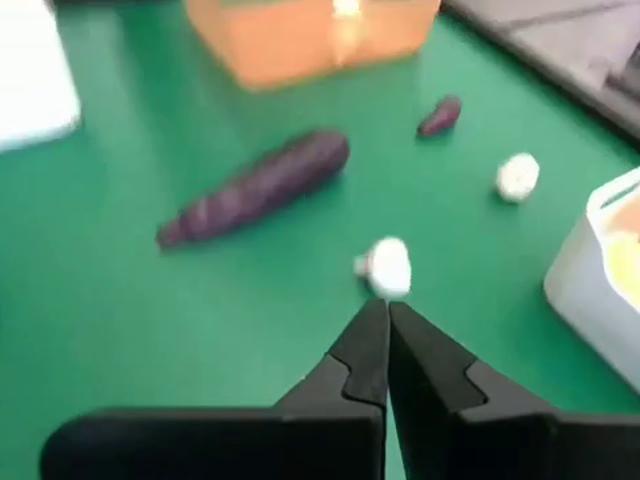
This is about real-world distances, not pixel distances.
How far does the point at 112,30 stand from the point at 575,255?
0.52 m

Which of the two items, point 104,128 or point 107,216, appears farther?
point 104,128

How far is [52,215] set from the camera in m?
0.33

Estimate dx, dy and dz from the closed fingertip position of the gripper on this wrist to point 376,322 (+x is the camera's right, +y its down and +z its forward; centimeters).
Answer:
(-0.7, -0.2, -1.9)

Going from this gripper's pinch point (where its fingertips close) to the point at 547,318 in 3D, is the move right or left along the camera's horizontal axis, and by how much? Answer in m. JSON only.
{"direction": "right", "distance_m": 0.141}

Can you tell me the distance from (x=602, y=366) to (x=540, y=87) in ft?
1.12

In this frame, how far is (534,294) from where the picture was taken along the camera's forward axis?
0.30 metres

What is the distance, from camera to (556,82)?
47.2 centimetres

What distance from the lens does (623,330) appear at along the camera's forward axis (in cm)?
25.0

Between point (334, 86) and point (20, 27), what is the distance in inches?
10.41

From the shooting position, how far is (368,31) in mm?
451

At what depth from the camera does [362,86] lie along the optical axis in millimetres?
459

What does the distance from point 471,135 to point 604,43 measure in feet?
8.69

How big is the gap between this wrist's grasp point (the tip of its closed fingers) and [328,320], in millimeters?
178

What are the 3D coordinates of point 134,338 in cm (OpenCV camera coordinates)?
(-11.3, 6.0, 27.1)

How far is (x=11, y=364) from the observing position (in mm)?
258

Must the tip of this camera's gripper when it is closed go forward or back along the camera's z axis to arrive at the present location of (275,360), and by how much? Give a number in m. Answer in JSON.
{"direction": "forward", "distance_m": 0.156}

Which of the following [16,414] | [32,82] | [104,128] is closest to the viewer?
[16,414]

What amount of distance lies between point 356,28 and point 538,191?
0.802ft

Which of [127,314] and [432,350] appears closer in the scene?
[432,350]

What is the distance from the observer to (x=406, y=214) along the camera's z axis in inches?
13.59

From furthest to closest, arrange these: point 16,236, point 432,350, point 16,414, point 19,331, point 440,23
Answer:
point 440,23, point 16,236, point 19,331, point 16,414, point 432,350

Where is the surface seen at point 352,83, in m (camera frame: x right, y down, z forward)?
(0.036, -0.167, 0.460)

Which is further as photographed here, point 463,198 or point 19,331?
point 463,198

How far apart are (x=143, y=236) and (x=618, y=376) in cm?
33.8

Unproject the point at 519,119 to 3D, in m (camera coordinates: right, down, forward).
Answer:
(0.209, -0.127, 0.438)

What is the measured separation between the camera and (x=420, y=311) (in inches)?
11.41
